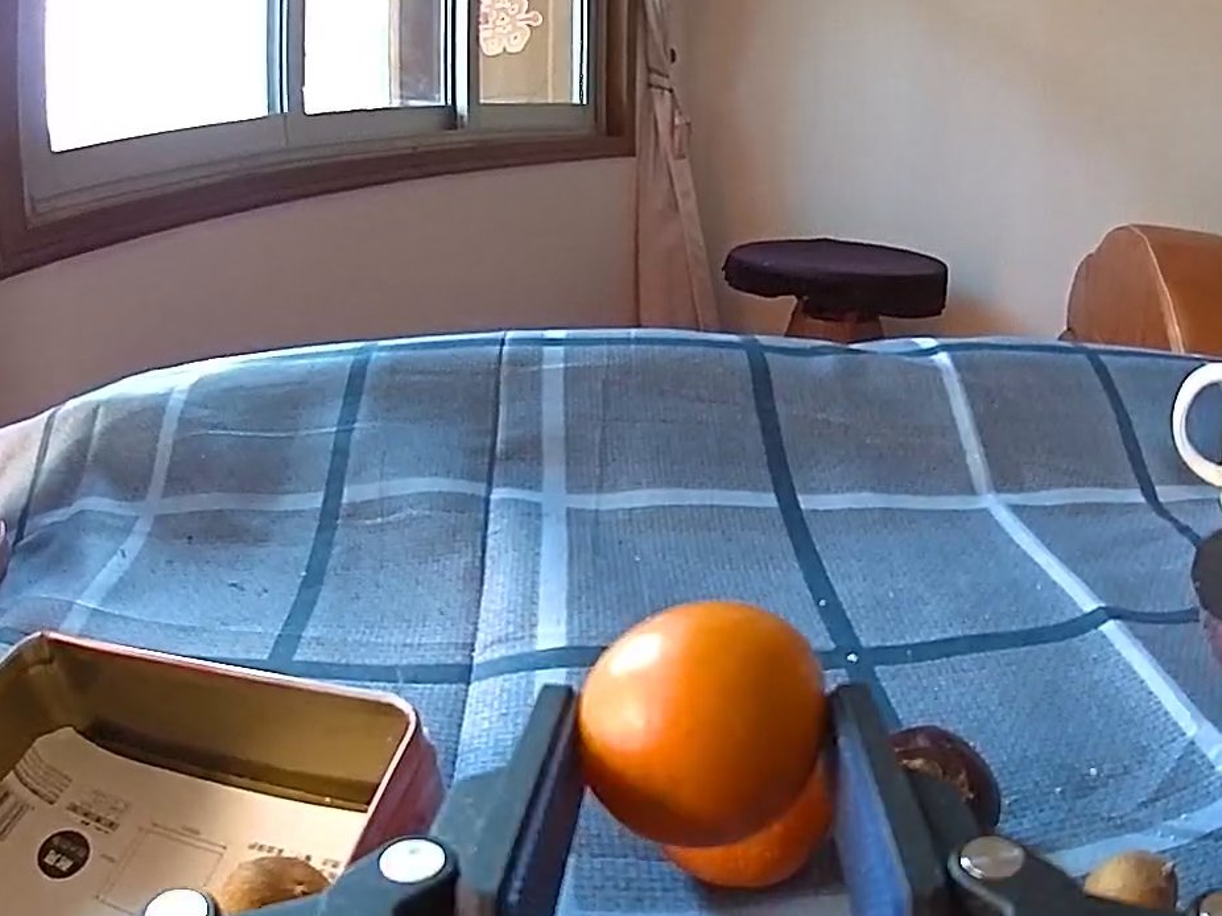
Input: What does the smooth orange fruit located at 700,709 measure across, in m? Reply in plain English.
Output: The physical width of the smooth orange fruit located at 700,709 comes out to 0.034 m.
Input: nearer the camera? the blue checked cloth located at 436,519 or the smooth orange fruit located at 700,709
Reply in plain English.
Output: Depth-wise, of the blue checked cloth located at 436,519 and the smooth orange fruit located at 700,709, the nearer is the smooth orange fruit.
